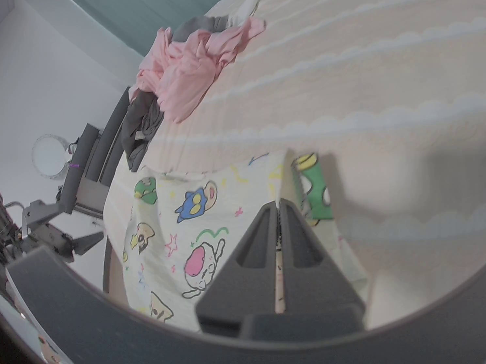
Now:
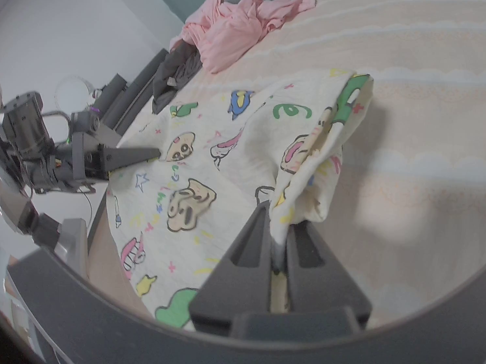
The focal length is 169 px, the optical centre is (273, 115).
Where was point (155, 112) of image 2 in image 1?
[131, 169]
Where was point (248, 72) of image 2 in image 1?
[210, 123]
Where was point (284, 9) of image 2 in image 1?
[233, 41]
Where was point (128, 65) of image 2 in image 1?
[96, 112]
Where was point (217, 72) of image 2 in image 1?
[181, 121]
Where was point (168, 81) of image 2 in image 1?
[136, 136]
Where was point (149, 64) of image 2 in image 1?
[117, 105]
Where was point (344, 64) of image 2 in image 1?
[303, 112]
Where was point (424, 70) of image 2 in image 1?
[389, 111]
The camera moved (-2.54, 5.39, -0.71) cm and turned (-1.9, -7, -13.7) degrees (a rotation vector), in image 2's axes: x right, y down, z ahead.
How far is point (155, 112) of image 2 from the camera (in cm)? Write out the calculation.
Match in image 1: (131, 169)
Lens distortion: too large to triangulate
Depth by eye ≈ 44.6 cm
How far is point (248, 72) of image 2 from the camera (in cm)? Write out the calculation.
Match in image 1: (210, 123)
Lens distortion: small
With the camera's turn undone = (210, 123) rotated by (1.9, 7, 13.7) degrees = (233, 105)
Shift in y = 105 − 72 = 33 px
Pixels from centre = 105 − 115 = -10 px
Depth = (focal length × move down − pixels from centre × move ahead) ÷ shift = (169 × 5.39 − (-10) × (-0.71)) ÷ 33 = (910.91 − 7.1) ÷ 33 = 903.81 ÷ 33 = 27.4 cm
